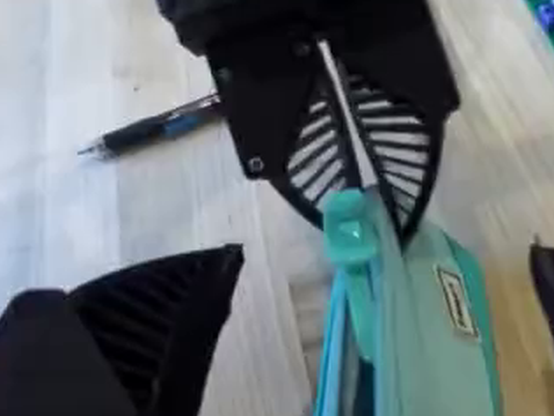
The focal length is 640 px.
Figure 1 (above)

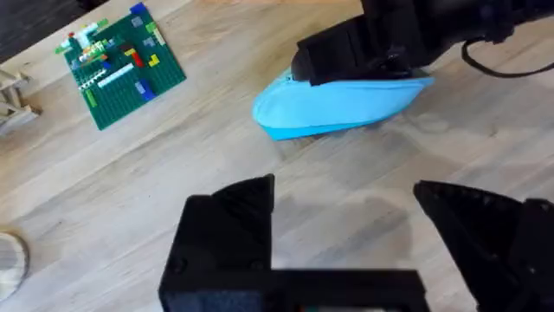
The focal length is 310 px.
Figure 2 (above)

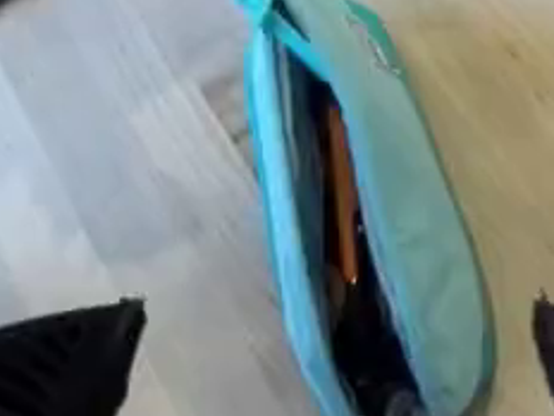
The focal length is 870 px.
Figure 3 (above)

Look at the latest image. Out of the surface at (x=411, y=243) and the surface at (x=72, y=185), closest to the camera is the surface at (x=411, y=243).
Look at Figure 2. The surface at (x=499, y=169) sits 43 cm from the camera.
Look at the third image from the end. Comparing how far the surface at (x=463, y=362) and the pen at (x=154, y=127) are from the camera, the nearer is the surface at (x=463, y=362).
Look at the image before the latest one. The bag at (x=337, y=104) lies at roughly 40 cm from the camera.
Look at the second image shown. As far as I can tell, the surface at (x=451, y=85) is 46 cm from the camera.
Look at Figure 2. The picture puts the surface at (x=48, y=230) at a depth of 48 cm.
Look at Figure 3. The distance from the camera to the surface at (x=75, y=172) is 48 cm.
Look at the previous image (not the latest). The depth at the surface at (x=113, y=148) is 49 cm.
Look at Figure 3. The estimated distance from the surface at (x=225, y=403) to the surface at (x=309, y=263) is 11 cm.
